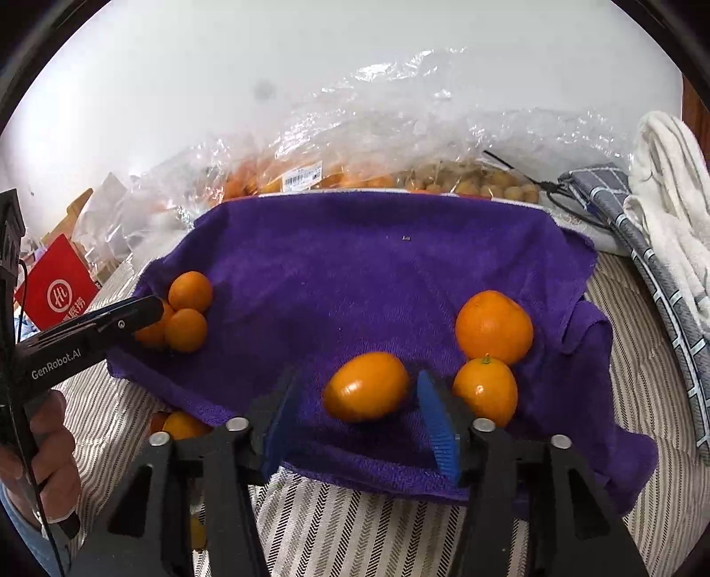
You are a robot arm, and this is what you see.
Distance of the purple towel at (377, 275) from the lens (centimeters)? Approx. 19.9 centimeters.
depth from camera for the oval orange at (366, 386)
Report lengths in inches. Approx. 4.5 inches.
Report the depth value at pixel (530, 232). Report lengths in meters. Approx. 0.179 meters.
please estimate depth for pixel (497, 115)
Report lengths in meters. Approx. 0.198 meters.
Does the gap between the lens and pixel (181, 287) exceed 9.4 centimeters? Yes.
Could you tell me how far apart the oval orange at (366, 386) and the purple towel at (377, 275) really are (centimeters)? Approx. 10.3 centimeters.
